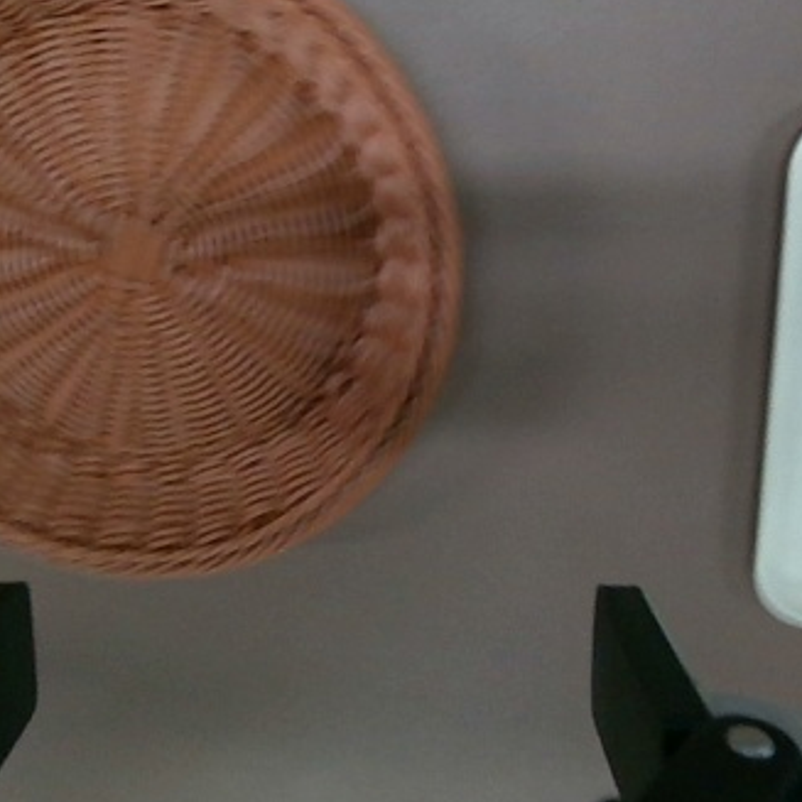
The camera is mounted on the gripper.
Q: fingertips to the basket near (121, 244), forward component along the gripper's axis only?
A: About 0.298 meters.
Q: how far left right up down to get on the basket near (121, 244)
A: 0.115 meters to the left, 0.027 meters up.
